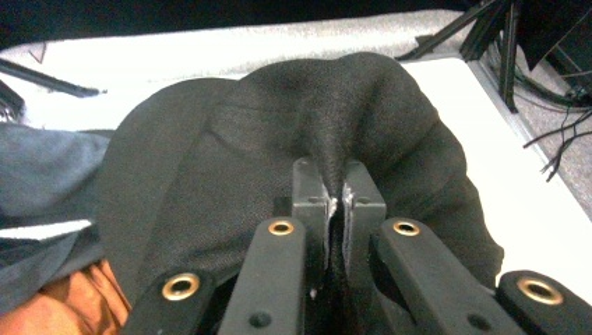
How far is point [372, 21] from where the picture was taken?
~144 centimetres.
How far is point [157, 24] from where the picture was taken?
~122 centimetres.
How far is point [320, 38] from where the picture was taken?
~139 centimetres.
